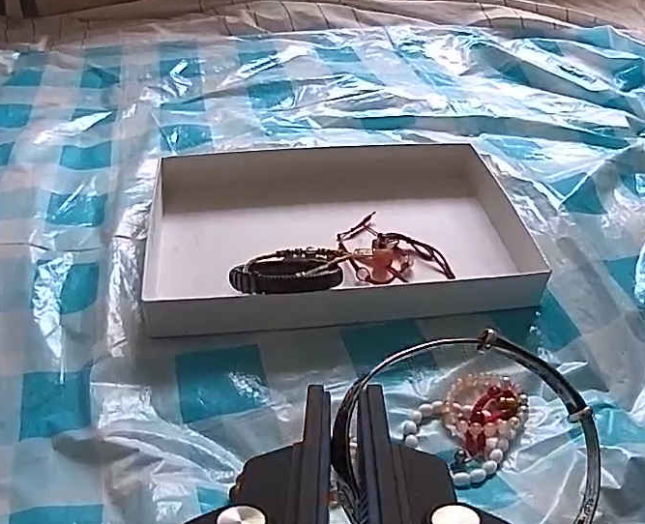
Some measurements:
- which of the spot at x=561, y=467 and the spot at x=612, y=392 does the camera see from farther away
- the spot at x=612, y=392
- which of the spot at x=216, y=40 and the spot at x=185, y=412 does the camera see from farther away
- the spot at x=216, y=40
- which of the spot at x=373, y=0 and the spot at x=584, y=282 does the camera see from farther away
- the spot at x=373, y=0
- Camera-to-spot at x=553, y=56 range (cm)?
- 83.5 cm
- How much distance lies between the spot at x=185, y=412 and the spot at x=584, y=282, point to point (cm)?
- 31.1 cm
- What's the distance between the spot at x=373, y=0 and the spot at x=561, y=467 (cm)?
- 85.0 cm
